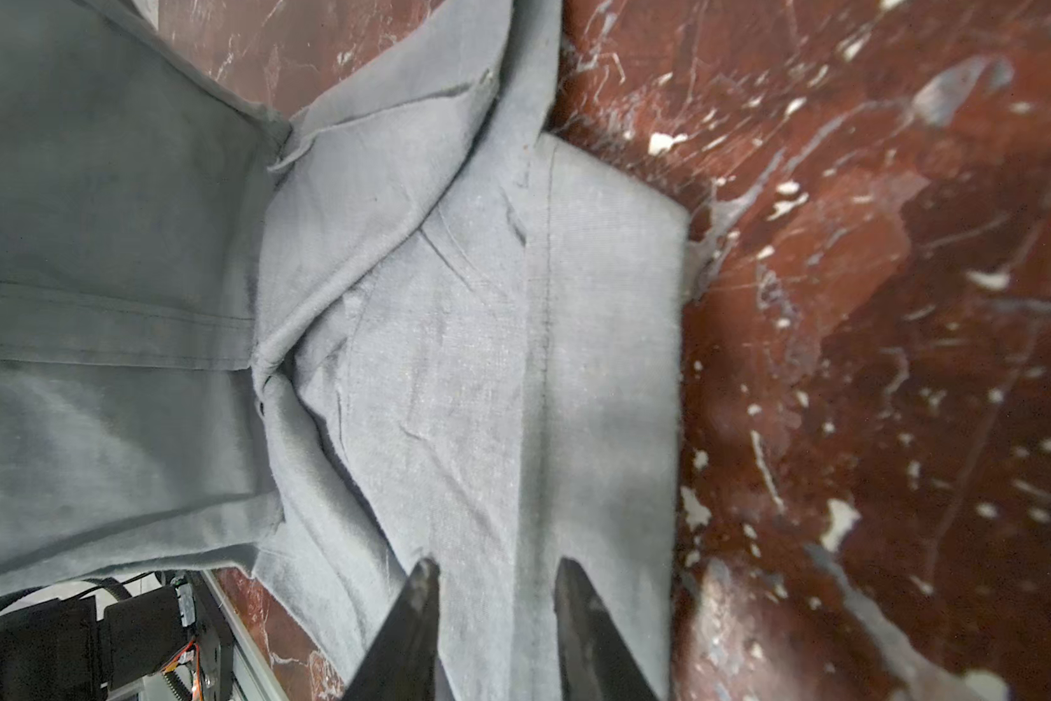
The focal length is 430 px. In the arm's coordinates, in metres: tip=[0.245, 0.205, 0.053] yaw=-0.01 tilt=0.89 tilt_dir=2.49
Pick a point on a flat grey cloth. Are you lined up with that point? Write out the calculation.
Flat grey cloth: pixel (458, 344)
Going straight down, the gripper lands at: (558, 537)
Offset right in the image ≈ -0.043 m
Offset up in the image ≈ 0.048 m
Image right, in the arm's axes = (cos(yaw), sin(yaw)) = (cos(-0.01), sin(-0.01)) = (1.000, -0.010)
Image up, in the arm's axes = (-sin(yaw), cos(yaw)) = (0.010, 1.000)
Move = offset right × image right + offset up × image up = -0.043 × (1.000, -0.010) + 0.048 × (0.010, 1.000) = (-0.043, 0.048) m
New position = tip + move = (0.245, 0.205) + (-0.043, 0.048) = (0.202, 0.253) m
Length of the move = √((-0.043)² + 0.048²) = 0.064 m
Lined up (within 0.02 m)? 0.064 ≥ 0.02, so no
